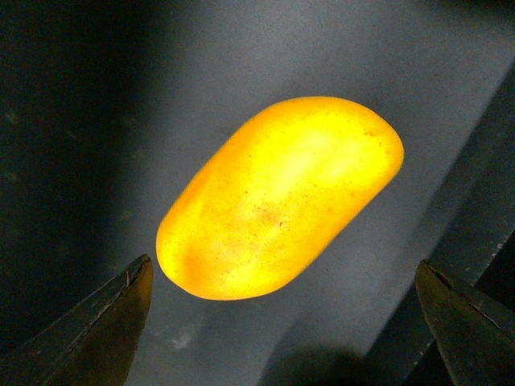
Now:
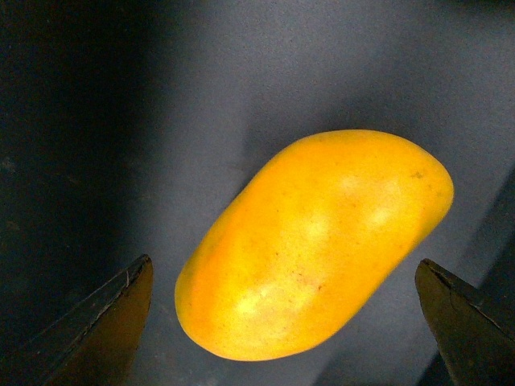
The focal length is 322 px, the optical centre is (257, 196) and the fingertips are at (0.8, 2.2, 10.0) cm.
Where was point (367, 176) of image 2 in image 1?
[327, 131]
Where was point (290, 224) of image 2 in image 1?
[260, 167]
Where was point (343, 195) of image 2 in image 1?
[306, 145]
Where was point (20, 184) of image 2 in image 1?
[21, 136]
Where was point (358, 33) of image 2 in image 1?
[336, 17]
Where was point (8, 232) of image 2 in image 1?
[5, 182]
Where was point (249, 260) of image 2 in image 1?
[223, 198]
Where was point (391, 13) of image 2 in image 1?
[365, 1]
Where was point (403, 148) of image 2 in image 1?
[360, 111]
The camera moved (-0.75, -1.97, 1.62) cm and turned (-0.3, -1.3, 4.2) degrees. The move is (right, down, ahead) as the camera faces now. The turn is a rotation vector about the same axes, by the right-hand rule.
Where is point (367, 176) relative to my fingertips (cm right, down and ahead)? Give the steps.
Match in image 1: (327, 131)
Lens distortion: small
Without the rotation = (327, 131) rotated by (0.3, 1.3, -4.2) degrees = (330, 124)
Disparity in y = 124 − 176 = -52 px
Pixels from centre = 124 − 196 = -72 px
Depth = (focal length × move down − pixels from centre × move ahead) / disparity = (322 × (-1.97) − (-72) × 1.62) / (-52) = (-634.34 − (-116.64)) / (-52) = -517.7 / (-52) = 10.0 cm
Right of the camera = (x − centre x) × depth / focal length = (367 − 257) × 10.0 / 322 = 3.4 cm
Down from the camera = (y − centre y) × depth / focal length = (176 − 196) × 10.0 / 322 = -0.6 cm
Offset = (right, down, depth) − fingertips = (3.4, -0.6, 10.0) − (0.8, 2.2, 10.0) = (2.6, -2.8, 0.0) cm
Is that point where the fingertips would close? no
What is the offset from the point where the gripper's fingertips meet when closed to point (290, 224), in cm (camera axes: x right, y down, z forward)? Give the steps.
Match in image 1: (260, 167)
Lens distortion: small
Without the rotation = (260, 167) rotated by (0.3, 1.3, -4.2) degrees = (265, 165)
Disparity in y = 165 − 224 = -59 px
Pixels from centre = 165 − 196 = -31 px
Depth = (focal length × move down − pixels from centre × move ahead) / disparity = (322 × (-1.97) − (-31) × 1.62) / (-59) = (-634.34 − (-50.22)) / (-59) = -584.12 / (-59) = 9.9 cm
Right of the camera = (x − centre x) × depth / focal length = (290 − 257) × 9.9 / 322 = 1.0 cm
Down from the camera = (y − centre y) × depth / focal length = (224 − 196) × 9.9 / 322 = 0.9 cm
Offset = (right, down, depth) − fingertips = (1.0, 0.9, 9.9) − (0.8, 2.2, 10.0) = (0.2, -1.3, -0.1) cm
Is that point where the fingertips would close? maybe
